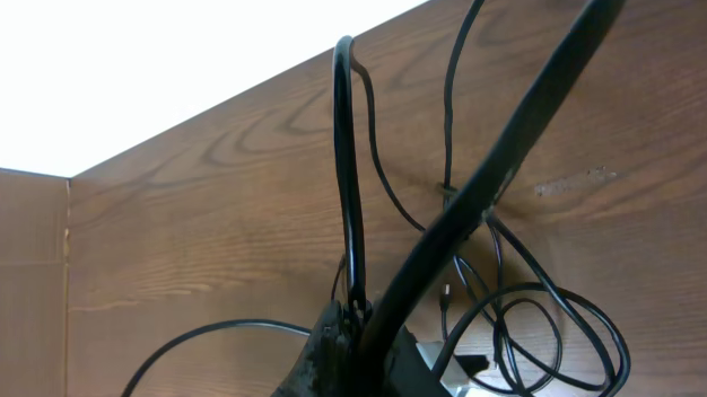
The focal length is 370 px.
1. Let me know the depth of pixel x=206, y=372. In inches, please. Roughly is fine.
The camera sees pixel x=206, y=372 at a depth of 26 inches.
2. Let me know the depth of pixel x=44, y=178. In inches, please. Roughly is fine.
The camera sees pixel x=44, y=178 at a depth of 35 inches.
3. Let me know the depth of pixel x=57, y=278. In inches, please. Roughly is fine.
The camera sees pixel x=57, y=278 at a depth of 35 inches.
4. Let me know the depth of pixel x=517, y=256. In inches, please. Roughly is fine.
The camera sees pixel x=517, y=256 at a depth of 17 inches.
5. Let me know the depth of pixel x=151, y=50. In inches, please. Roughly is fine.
The camera sees pixel x=151, y=50 at a depth of 21 inches.
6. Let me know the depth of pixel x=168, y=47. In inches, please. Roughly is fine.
The camera sees pixel x=168, y=47 at a depth of 21 inches.
